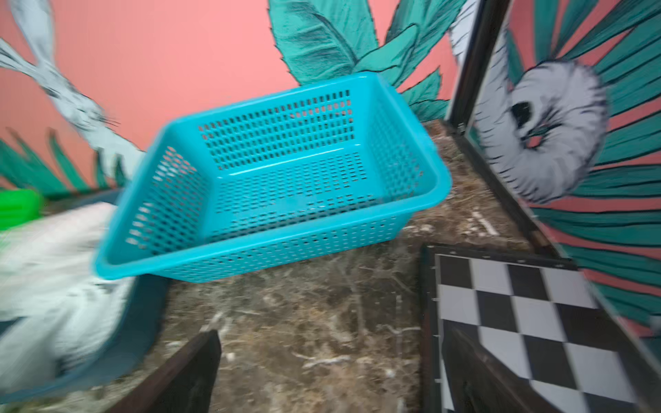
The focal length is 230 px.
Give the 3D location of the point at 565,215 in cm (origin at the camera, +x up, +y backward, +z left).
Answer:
(-0.4, -30.0, -30.9)

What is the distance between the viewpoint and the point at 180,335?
0.272m

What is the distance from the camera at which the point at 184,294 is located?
30.2 cm

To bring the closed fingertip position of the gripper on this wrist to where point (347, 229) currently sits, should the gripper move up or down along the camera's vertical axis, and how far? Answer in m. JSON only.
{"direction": "up", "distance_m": 0.033}

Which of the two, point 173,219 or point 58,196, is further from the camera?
point 58,196

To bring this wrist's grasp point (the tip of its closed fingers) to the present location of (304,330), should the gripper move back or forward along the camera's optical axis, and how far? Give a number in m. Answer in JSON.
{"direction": "forward", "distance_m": 0.163}

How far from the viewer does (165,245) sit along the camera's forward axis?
0.286 metres

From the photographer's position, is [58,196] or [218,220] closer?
[218,220]

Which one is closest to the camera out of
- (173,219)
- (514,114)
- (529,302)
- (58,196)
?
(529,302)

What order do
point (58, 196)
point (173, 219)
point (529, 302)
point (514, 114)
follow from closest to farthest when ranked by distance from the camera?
point (529, 302)
point (173, 219)
point (514, 114)
point (58, 196)

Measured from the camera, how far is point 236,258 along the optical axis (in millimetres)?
254

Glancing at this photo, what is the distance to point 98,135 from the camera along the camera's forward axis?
0.426 metres

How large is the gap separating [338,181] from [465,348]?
314mm

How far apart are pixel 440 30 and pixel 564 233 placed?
33.4 cm

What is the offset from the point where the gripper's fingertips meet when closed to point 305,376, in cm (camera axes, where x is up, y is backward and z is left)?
(-10.3, -13.7, 2.3)

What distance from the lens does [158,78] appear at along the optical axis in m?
0.375

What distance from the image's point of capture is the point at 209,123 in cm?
37.5

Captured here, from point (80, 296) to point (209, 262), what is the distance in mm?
133

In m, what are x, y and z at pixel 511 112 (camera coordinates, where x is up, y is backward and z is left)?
(0.146, -0.359, -0.286)

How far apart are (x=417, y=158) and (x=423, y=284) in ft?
0.410

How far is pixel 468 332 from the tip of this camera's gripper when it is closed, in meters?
0.176

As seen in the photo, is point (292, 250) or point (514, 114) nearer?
point (292, 250)

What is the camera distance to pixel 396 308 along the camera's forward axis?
256 millimetres

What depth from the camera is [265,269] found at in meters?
0.308

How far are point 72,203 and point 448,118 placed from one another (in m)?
0.784

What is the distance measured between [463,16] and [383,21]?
12.8cm

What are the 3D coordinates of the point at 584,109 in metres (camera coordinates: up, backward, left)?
(0.108, -0.260, -0.289)
